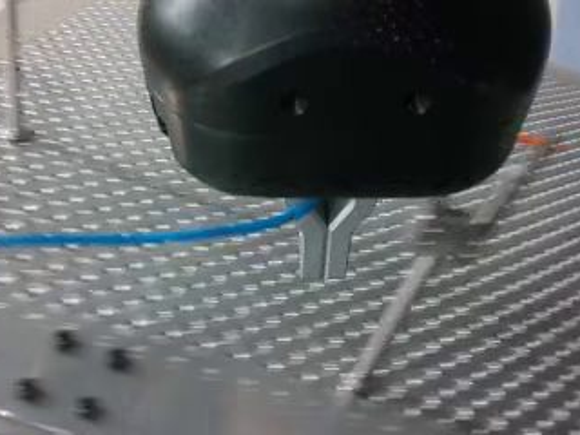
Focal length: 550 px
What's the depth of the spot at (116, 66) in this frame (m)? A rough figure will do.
Its depth is about 0.52 m.
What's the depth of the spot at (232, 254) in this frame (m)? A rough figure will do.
Its depth is about 0.36 m.
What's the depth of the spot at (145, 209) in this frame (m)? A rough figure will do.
Its depth is about 0.38 m.
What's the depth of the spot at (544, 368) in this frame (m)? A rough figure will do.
Its depth is about 0.35 m.
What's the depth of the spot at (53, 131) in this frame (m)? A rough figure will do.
Its depth is about 0.42 m.
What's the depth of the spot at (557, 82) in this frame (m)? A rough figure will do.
Its depth is about 0.77 m.
